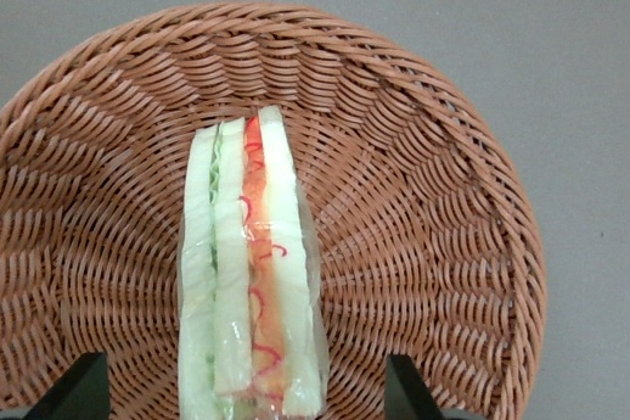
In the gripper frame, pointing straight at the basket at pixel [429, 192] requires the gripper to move up.
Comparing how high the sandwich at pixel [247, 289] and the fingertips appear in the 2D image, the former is higher.
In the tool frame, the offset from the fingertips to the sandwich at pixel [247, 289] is 0.1 cm left, 2.3 cm up and 1.0 cm forward.
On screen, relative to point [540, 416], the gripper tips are higher.
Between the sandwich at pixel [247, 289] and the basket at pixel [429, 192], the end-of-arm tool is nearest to the sandwich.
